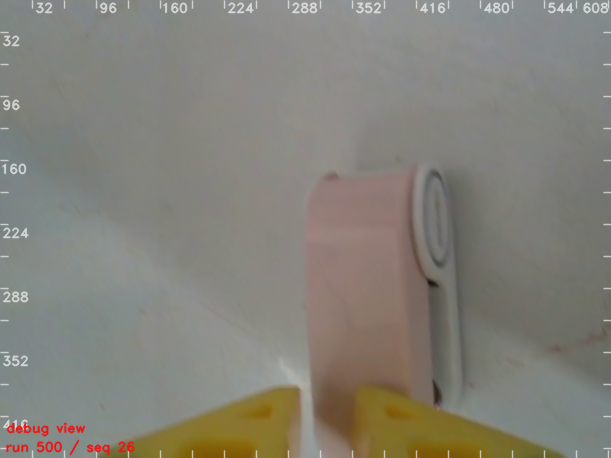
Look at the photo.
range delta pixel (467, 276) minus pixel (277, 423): 4.0 centimeters
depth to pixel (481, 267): 11.2 centimeters
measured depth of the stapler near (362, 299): 9.1 centimeters
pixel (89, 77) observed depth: 18.2 centimeters
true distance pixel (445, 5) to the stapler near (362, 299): 7.4 centimeters
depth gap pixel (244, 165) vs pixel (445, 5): 3.4 centimeters
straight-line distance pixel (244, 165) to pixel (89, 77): 8.2 centimeters
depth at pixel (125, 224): 17.7 centimeters
